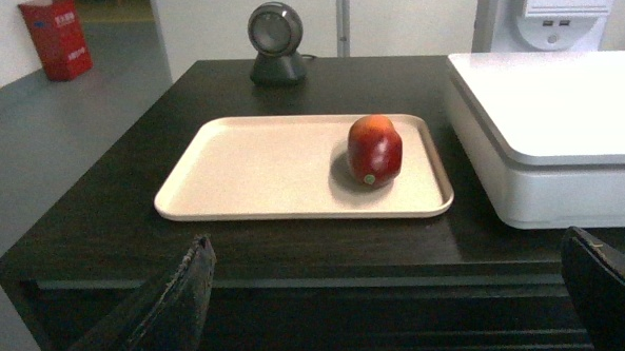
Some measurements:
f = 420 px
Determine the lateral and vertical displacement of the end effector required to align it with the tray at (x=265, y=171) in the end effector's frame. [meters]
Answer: left 0.102 m, down 0.191 m
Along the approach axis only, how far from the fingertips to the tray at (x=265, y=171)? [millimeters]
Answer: around 338 mm
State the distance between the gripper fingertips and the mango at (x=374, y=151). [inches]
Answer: around 12.9 in
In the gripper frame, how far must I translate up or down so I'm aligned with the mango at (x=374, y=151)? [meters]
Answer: down 0.141 m
